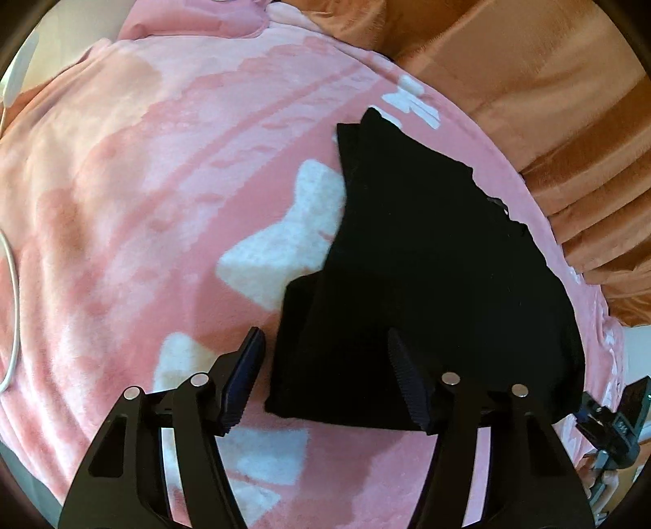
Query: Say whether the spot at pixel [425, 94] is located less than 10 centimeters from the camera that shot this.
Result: no
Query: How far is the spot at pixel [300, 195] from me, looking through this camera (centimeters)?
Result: 16.4 centimeters
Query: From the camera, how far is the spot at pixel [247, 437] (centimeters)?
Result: 10.0 centimeters
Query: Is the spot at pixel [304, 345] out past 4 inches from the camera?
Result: yes
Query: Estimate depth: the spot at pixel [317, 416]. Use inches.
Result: 4.5 inches
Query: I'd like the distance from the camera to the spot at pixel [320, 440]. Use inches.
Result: 4.4 inches
